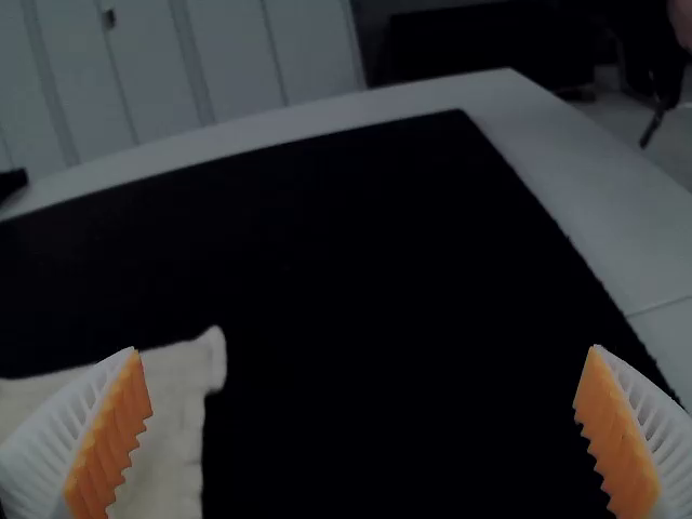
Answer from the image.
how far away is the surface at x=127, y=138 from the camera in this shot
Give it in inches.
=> 136.6 inches
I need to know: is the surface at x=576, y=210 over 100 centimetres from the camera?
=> no
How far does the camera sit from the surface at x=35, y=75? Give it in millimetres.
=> 3127 millimetres
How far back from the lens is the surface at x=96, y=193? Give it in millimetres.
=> 865 millimetres
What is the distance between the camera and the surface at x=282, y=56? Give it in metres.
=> 3.287 metres
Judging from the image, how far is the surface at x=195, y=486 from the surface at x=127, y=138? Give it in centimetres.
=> 354.4 centimetres
